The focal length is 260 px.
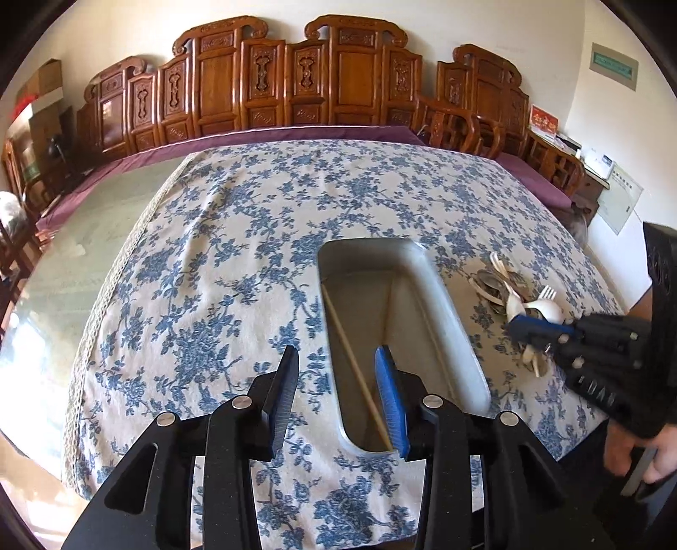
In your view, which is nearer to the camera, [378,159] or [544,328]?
[544,328]

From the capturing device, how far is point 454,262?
0.347 meters

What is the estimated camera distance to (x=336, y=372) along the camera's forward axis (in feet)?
0.772

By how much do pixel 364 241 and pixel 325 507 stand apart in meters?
0.266

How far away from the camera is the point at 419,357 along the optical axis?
0.822 ft

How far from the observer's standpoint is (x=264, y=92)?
976 mm

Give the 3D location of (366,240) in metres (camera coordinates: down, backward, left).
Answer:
(-0.052, -0.284, -0.031)

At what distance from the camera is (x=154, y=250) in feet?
1.077

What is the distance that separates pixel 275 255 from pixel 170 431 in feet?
0.939

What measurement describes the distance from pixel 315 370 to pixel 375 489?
12.5 centimetres

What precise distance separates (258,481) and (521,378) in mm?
291

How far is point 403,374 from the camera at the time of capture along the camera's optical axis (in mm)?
99

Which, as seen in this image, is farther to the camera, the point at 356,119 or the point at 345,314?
the point at 356,119

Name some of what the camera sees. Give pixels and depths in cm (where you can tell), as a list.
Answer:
- large glass-topped table (89, 237)
- blue flowered cloth (237, 262): 32.0 cm
- grey metal tray (449, 313): 23.2 cm

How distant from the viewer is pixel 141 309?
0.260 m

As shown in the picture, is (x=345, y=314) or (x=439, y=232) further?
(x=439, y=232)

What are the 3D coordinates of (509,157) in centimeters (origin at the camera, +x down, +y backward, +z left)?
(-76.3, -113.4, -99.7)

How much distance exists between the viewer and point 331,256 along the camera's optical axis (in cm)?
28.4
